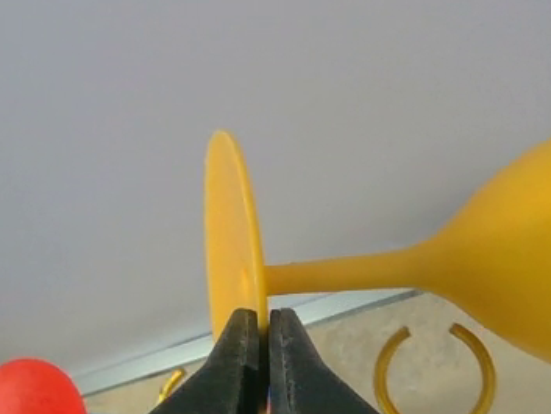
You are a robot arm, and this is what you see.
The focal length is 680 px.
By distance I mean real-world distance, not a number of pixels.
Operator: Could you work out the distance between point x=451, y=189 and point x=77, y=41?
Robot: approx. 0.29 m
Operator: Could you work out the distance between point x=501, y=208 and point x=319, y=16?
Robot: approx. 0.22 m
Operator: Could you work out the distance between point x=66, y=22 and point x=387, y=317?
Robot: approx. 0.36 m
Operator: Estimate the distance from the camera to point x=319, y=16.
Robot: approx. 0.36 m
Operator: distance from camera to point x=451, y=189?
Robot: approx. 0.51 m
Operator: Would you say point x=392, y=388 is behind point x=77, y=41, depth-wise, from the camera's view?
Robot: yes
